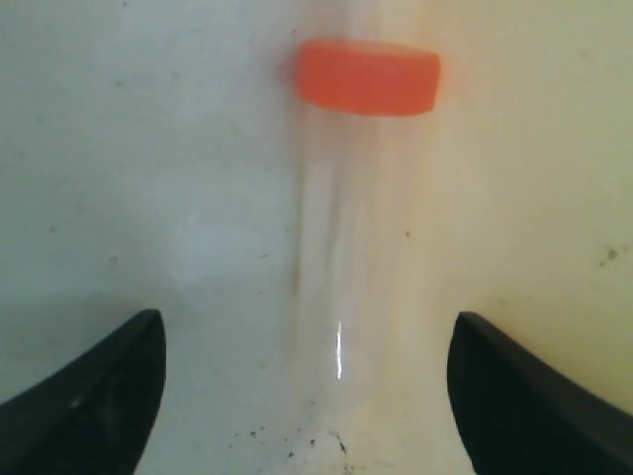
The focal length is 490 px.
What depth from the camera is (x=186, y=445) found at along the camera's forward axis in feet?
0.509

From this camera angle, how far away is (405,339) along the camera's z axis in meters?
0.157

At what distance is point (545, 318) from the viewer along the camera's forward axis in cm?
10.6

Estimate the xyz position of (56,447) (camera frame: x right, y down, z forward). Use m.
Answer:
(-0.036, 0.032, 0.068)

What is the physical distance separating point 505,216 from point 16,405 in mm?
101

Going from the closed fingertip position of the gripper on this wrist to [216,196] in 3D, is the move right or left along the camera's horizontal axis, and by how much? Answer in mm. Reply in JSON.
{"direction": "left", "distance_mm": 26}

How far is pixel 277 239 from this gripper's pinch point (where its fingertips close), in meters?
0.034

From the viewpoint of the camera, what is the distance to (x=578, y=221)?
0.096 metres

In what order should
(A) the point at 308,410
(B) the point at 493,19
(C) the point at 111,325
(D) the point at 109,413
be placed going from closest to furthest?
(D) the point at 109,413 < (B) the point at 493,19 < (C) the point at 111,325 < (A) the point at 308,410

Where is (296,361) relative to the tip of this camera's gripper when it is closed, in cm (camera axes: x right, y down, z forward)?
(-0.6, 1.6, 4.0)

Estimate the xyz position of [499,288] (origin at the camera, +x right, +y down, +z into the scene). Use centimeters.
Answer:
(4.4, 1.7, 11.7)

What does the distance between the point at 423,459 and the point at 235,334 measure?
0.241ft

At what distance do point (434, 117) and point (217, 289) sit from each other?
0.076 meters

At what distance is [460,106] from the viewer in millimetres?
119

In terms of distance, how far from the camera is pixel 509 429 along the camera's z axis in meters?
0.092

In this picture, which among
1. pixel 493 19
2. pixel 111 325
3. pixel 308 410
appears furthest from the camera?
pixel 308 410

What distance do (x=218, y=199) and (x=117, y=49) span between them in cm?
4.2

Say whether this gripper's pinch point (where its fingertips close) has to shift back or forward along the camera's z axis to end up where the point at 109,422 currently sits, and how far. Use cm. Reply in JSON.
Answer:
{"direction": "back", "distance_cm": 3.3}

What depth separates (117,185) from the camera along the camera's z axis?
0.386 ft

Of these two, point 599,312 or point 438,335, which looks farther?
point 438,335

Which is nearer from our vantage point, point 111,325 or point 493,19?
point 493,19

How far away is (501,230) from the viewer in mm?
114

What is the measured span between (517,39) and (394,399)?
0.391 ft

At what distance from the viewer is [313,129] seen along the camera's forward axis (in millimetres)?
132

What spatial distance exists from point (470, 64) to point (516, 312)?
58 millimetres

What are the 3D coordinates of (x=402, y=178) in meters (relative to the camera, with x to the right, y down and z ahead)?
(0.025, -0.011, 0.141)

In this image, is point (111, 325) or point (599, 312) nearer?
point (599, 312)
